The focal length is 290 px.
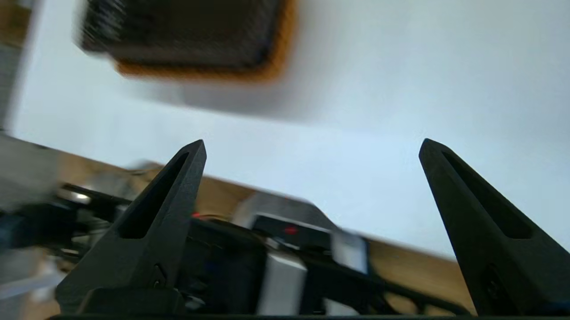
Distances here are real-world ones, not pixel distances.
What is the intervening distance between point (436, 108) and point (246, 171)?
0.926 ft

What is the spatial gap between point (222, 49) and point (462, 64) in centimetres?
30.6

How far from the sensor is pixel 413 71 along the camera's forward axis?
387 millimetres

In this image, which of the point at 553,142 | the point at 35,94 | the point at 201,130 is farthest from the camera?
the point at 35,94

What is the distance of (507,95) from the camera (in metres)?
0.34

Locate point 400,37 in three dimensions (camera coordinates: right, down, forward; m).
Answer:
(0.160, -0.175, 0.399)

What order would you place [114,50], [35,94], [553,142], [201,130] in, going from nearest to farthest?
[553,142] < [114,50] < [201,130] < [35,94]

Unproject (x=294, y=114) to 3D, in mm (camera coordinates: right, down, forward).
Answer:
(14, -73, 437)

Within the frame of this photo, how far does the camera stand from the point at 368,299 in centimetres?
35.1

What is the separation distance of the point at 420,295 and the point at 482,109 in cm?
24.0

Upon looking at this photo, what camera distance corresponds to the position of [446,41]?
1.237ft

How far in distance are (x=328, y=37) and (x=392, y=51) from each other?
0.321 feet

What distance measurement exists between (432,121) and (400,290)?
216 mm

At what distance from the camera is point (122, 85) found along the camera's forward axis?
574mm

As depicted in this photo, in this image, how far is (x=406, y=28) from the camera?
1.304 feet

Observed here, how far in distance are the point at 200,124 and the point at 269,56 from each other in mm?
189

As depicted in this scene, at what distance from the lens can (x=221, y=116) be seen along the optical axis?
1.579 feet

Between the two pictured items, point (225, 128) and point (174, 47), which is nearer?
point (174, 47)

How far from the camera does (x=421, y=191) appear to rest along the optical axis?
1.190 feet

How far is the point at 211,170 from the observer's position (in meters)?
0.47

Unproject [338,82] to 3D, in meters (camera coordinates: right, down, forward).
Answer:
(0.078, -0.117, 0.420)

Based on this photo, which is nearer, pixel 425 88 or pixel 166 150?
pixel 425 88

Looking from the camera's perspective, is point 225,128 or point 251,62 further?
point 225,128
